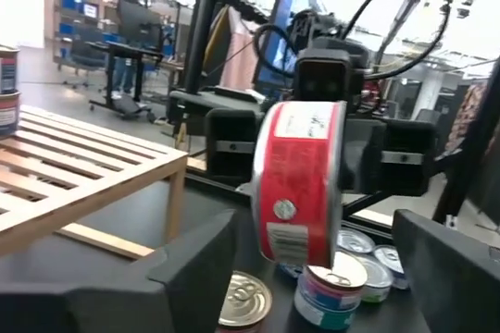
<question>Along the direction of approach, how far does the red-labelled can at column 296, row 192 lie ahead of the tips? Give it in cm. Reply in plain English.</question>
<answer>2 cm or so.</answer>
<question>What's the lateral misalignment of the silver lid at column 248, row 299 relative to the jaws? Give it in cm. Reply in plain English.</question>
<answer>Roughly 6 cm to the left.</answer>
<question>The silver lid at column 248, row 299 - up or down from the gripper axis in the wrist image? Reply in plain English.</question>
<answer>Down, as the camera sees it.</answer>
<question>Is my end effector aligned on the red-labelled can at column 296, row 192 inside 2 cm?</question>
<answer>Yes</answer>
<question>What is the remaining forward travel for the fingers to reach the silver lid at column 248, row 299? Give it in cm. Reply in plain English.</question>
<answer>18 cm ahead.</answer>
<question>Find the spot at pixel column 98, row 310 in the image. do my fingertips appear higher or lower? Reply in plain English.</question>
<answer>In the image, the fingertips appear higher than the spot at pixel column 98, row 310.</answer>
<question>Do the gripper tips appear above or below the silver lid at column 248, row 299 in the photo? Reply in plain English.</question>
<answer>In the photo, the gripper tips are above the silver lid at column 248, row 299.</answer>
